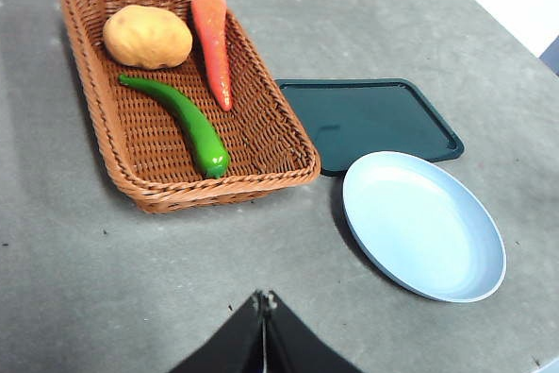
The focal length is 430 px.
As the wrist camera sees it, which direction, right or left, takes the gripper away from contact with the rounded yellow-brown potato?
right
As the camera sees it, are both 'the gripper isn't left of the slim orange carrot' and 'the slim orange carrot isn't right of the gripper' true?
yes
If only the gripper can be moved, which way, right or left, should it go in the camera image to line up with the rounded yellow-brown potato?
left
